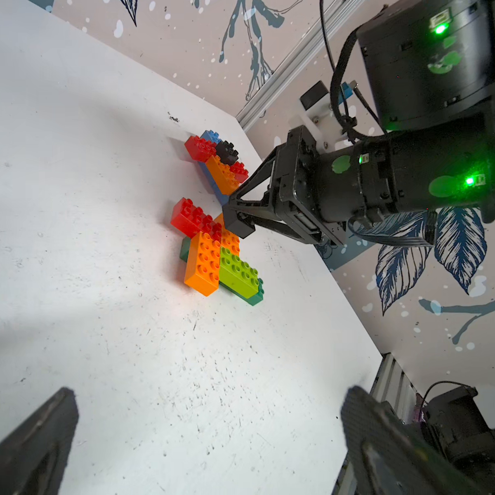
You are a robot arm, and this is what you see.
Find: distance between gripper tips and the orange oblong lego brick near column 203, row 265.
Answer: 7.8 inches
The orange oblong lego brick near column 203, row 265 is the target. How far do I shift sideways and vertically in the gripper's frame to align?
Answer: left 0.2 inches; down 2.5 inches
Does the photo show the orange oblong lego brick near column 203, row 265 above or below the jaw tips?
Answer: above
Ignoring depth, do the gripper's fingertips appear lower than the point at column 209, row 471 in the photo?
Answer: no
